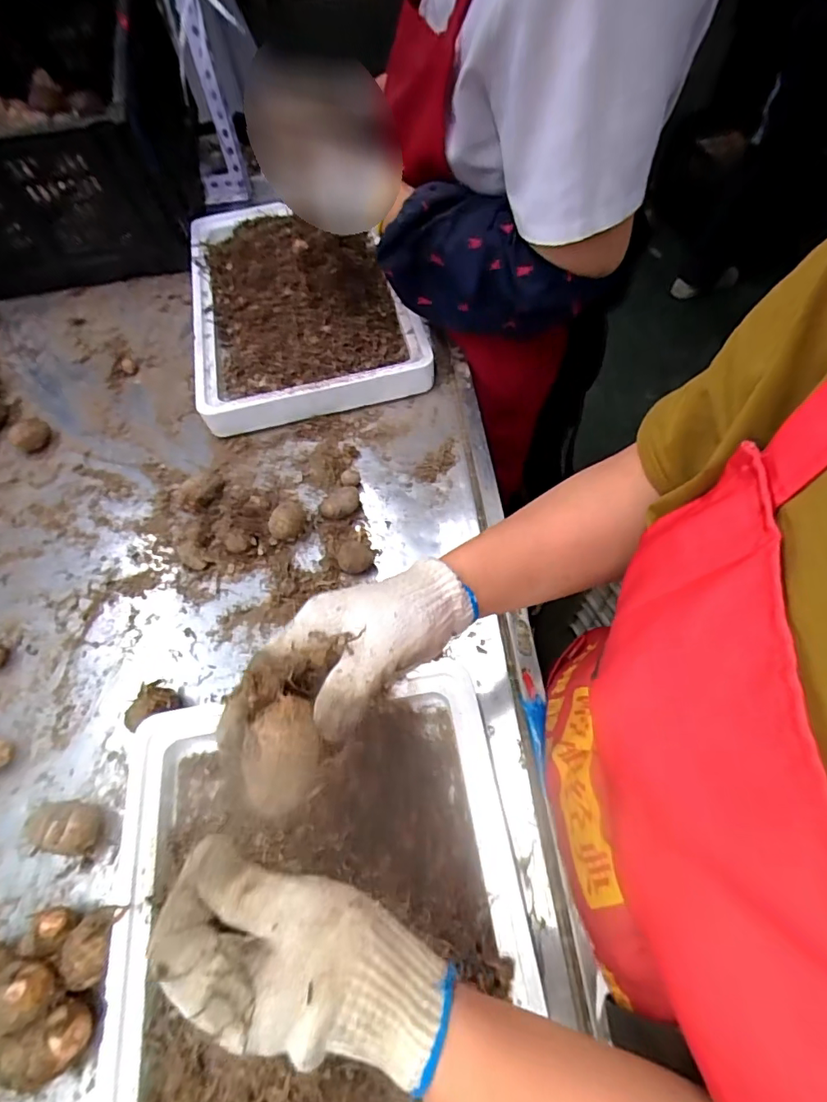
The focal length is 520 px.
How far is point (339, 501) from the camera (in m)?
0.578
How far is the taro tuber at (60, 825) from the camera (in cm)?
44.4
